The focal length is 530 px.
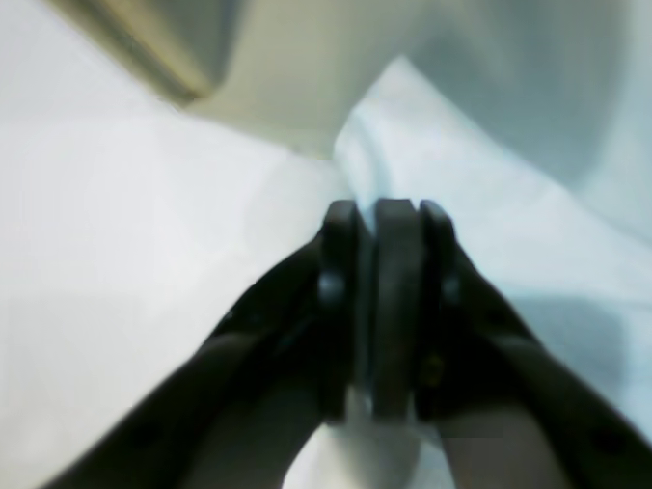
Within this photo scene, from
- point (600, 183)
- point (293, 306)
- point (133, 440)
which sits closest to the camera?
point (133, 440)

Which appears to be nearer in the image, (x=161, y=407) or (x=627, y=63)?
(x=161, y=407)

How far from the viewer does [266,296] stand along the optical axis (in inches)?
3.71

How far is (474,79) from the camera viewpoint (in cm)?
20.0

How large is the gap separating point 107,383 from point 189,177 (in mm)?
80

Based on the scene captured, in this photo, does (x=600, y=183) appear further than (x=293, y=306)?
Yes

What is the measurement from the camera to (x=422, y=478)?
17.4 cm

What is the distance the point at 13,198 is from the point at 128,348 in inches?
2.76

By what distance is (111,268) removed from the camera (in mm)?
201

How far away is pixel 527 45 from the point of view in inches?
7.83

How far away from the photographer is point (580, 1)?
7.79 inches

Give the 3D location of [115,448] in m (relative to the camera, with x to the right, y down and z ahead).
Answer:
(-0.024, 0.024, 0.064)

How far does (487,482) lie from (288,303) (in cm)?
4.4

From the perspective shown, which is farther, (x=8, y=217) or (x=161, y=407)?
(x=8, y=217)

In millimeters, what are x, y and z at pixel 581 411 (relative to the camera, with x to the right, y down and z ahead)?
(33, 21, 63)

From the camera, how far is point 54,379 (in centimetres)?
19.8

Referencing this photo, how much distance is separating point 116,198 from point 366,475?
135mm

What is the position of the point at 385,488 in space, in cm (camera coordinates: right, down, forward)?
(2.1, 8.4, 17.6)

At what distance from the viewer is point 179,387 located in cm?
7.3

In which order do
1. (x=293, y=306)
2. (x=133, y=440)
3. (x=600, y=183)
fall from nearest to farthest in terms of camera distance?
(x=133, y=440) → (x=293, y=306) → (x=600, y=183)

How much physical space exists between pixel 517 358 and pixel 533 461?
0.015 meters

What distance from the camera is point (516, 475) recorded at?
2.64 inches

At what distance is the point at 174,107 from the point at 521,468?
18.4 cm
